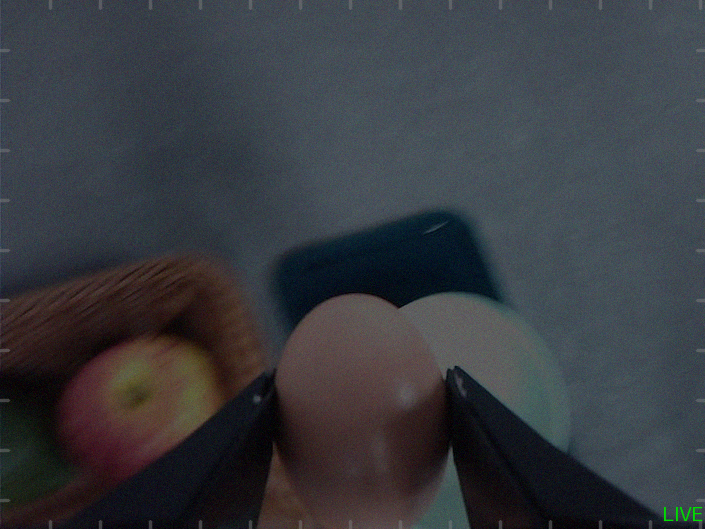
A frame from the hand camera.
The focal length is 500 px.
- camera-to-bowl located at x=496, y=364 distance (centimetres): 34
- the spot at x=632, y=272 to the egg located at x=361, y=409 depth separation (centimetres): 33
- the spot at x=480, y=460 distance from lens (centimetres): 10
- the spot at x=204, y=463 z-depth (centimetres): 8
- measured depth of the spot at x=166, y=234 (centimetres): 34
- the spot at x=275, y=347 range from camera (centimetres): 34
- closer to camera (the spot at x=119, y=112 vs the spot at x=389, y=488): spot at x=389, y=488
